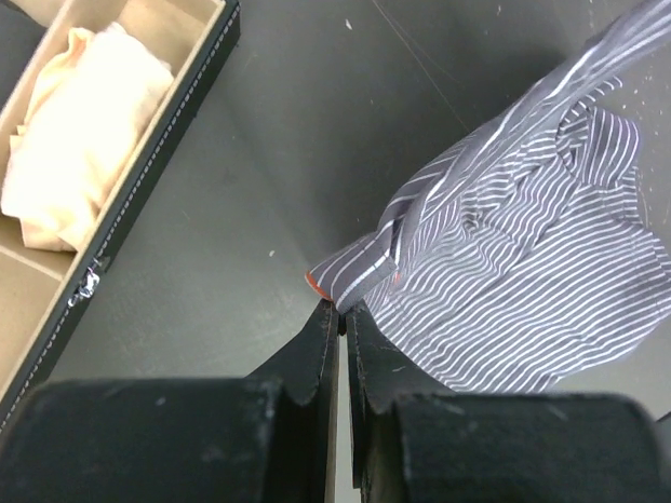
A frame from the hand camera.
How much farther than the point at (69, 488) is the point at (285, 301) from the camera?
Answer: 10 inches.
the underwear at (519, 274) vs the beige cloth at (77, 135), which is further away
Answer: The underwear.
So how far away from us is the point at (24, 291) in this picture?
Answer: 10 inches.
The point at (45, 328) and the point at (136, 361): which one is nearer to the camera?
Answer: The point at (45, 328).
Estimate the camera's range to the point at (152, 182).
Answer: 10 inches.
